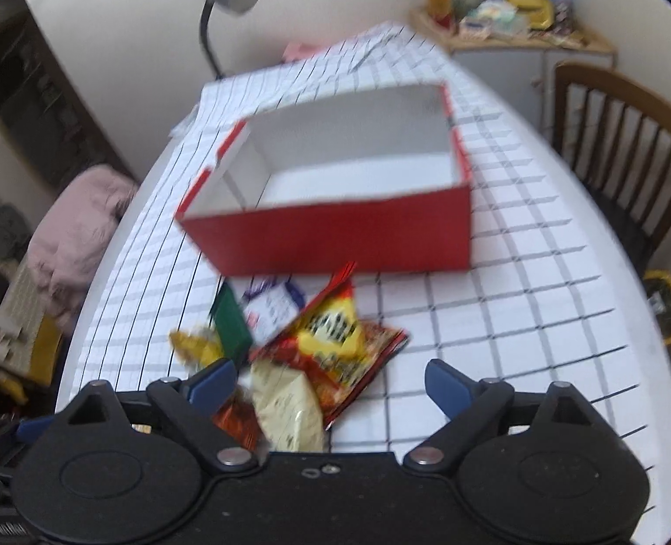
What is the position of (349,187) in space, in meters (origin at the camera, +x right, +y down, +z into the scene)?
(0.019, -0.113, 0.423)

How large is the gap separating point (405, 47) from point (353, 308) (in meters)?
0.783

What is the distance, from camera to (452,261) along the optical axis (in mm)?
287

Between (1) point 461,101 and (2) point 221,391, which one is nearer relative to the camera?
(2) point 221,391

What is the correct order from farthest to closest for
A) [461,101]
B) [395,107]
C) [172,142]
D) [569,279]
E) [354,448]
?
[172,142], [461,101], [395,107], [569,279], [354,448]

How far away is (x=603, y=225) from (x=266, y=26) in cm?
108.8

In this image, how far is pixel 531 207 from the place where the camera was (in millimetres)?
321

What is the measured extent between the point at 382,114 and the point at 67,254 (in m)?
1.063

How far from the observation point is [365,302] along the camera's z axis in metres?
0.311

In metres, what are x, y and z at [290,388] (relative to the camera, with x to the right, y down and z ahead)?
(-0.032, 0.081, 0.217)

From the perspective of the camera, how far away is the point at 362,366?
0.753ft

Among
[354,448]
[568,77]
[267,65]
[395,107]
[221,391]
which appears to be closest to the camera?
[221,391]

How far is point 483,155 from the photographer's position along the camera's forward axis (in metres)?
0.393

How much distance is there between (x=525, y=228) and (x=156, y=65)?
124.2cm

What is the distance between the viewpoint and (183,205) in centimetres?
31.4

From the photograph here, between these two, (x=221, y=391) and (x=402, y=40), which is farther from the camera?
(x=402, y=40)

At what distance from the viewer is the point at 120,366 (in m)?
0.346

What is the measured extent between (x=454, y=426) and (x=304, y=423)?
158 millimetres

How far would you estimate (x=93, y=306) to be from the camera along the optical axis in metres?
0.443

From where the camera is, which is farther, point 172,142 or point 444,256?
point 172,142

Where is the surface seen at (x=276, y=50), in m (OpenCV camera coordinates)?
(-0.198, -0.759, 0.915)

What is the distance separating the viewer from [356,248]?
294mm

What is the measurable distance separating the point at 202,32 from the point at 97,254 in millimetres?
761
